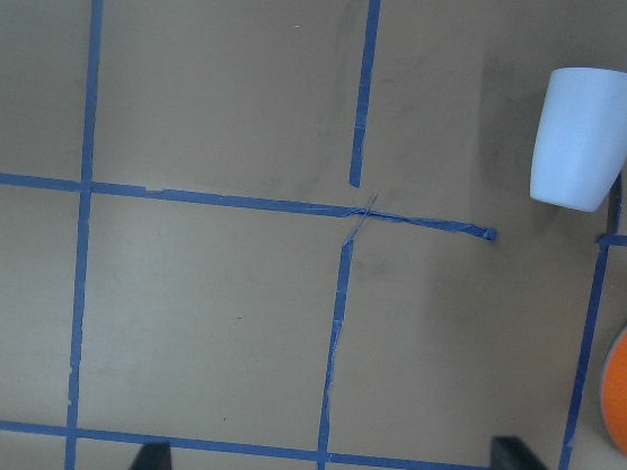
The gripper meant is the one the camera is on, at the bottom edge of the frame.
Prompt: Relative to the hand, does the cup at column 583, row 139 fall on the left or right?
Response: right

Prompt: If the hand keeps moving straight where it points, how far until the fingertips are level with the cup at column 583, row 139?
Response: 0.268 meters

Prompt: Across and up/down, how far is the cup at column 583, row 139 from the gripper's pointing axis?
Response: right by 0.218 meters and up by 0.129 meters

